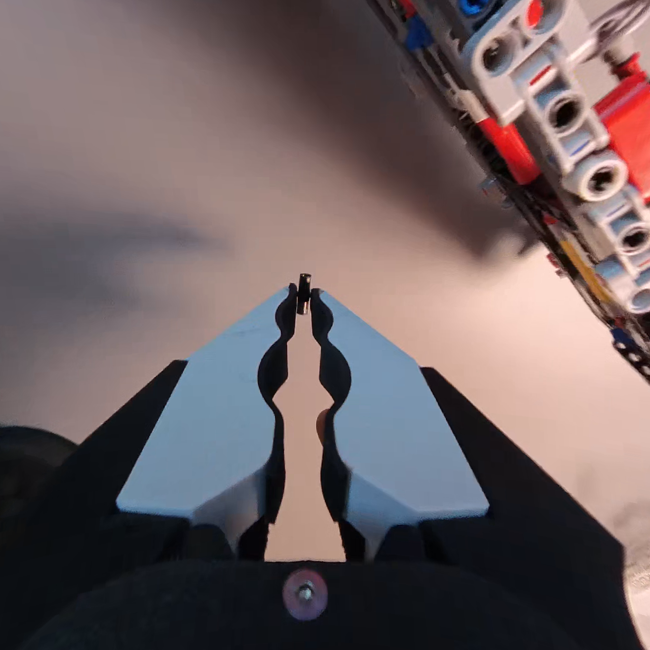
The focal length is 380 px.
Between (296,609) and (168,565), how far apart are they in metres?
0.018

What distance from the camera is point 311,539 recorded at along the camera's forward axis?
26.8 cm

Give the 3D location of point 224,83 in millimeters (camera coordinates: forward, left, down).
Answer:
(150, 40, -96)

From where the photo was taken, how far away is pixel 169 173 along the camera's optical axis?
6.35 inches

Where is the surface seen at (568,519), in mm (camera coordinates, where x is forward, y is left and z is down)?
(64, -39, 32)

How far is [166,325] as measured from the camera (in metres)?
0.190

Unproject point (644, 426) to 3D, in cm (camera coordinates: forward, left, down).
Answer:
(25.8, -20.5, 6.5)

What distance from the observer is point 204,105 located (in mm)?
153

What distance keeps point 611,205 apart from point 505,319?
0.141 meters

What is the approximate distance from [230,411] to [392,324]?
138 mm

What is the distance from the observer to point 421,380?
92mm

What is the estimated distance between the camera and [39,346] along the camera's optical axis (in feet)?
0.610

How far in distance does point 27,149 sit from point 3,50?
0.110 ft

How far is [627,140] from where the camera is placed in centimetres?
7.2

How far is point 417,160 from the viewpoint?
172 millimetres

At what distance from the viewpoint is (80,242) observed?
16.8cm
